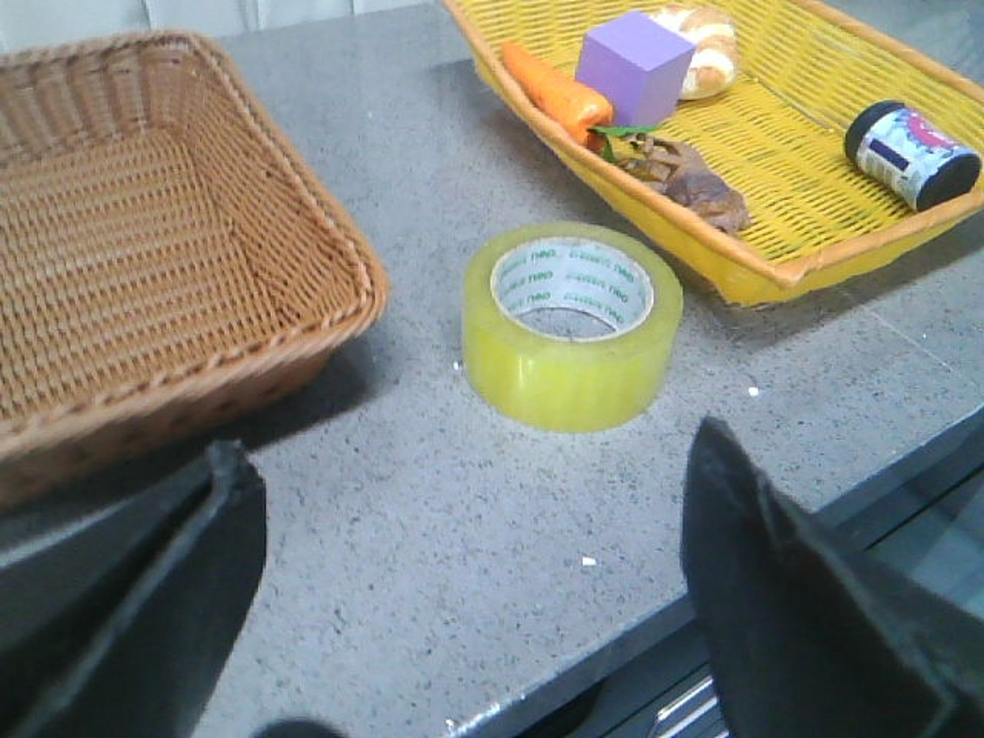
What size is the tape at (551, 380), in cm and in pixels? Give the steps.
True span: about 10.1 cm
Opposite edges: (463, 327), (677, 327)
Span in the image = 677 - 463 = 214 px
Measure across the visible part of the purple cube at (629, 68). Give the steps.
True span: about 7.9 cm
Opposite edges: (581, 53), (682, 85)
Span in the image = sqrt((682 - 581)^2 + (85 - 53)^2) = 106 px
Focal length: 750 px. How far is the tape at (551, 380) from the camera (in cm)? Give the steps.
Depth = focal length * true span / span in the image = 750 * 10.1 / 214 = 35.4 cm
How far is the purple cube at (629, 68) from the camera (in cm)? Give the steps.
Depth = focal length * true span / span in the image = 750 * 7.9 / 106 = 55.9 cm
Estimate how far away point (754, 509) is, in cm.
9.1
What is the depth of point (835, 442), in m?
0.368
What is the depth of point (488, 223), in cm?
49.3
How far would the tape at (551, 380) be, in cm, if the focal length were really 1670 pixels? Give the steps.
Depth = focal length * true span / span in the image = 1670 * 10.1 / 214 = 78.8 cm
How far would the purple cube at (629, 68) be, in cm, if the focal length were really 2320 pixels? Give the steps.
Depth = focal length * true span / span in the image = 2320 * 7.9 / 106 = 172.9 cm
